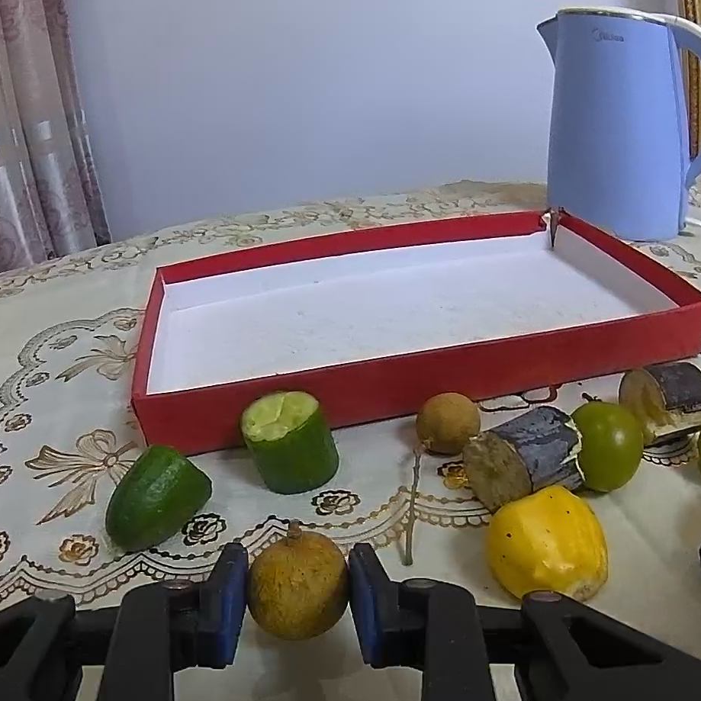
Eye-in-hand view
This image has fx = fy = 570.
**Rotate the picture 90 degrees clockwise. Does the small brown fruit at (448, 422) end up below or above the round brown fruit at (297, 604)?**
below

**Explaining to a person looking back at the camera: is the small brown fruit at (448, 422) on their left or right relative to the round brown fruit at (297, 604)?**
left

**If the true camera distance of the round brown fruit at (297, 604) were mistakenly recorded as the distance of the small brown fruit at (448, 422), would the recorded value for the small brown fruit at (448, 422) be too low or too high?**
too low

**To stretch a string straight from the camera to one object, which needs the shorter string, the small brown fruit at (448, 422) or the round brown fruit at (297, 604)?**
the round brown fruit

